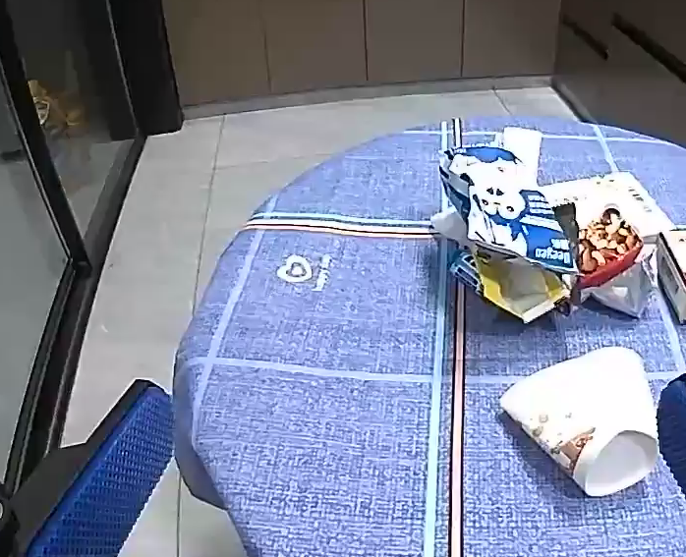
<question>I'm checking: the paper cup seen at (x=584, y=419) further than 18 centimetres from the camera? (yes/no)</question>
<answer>yes</answer>
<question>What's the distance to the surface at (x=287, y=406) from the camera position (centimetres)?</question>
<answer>37.8</answer>
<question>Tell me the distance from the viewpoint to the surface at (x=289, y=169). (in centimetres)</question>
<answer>162.2</answer>
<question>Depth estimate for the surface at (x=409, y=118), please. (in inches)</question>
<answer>70.0</answer>
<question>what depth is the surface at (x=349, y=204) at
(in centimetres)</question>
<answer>53.2</answer>
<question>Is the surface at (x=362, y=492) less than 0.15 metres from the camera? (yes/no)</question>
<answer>no</answer>
